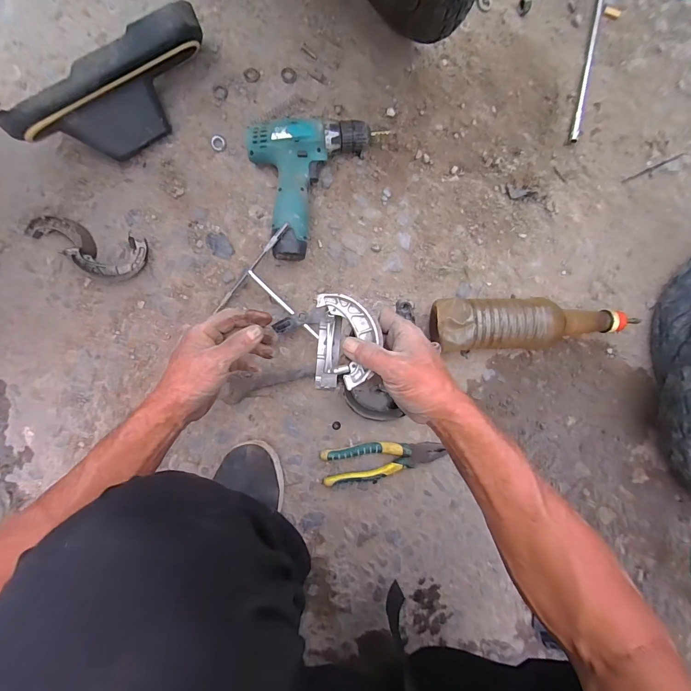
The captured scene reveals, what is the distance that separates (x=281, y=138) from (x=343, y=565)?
634 millimetres

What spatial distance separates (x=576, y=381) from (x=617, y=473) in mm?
164

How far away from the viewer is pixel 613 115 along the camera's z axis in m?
0.59

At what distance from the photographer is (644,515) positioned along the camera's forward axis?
0.56m

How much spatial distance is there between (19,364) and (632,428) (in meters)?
0.95

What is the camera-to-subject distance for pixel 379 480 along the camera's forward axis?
0.54 metres

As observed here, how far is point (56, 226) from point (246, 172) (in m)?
0.29

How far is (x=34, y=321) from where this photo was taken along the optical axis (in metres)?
0.53

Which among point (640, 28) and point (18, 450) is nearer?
point (18, 450)

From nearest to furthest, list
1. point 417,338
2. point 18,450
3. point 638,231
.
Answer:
point 417,338
point 18,450
point 638,231

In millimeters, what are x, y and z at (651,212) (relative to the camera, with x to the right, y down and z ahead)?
(509, -221, 588)

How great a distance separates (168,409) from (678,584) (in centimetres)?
81.2

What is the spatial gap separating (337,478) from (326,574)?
0.15 metres

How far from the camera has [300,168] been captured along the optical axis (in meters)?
0.52

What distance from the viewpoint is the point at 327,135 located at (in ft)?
1.68

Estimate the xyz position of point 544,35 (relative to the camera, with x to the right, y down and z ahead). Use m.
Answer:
(0.332, -0.520, 0.591)

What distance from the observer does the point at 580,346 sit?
0.56 meters

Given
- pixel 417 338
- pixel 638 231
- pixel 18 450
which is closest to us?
pixel 417 338

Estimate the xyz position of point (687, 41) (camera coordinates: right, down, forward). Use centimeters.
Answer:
(58.5, -52.0, 60.3)

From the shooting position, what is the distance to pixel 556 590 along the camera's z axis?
29.3 cm

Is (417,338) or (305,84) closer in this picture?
(417,338)

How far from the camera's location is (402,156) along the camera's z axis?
0.57m
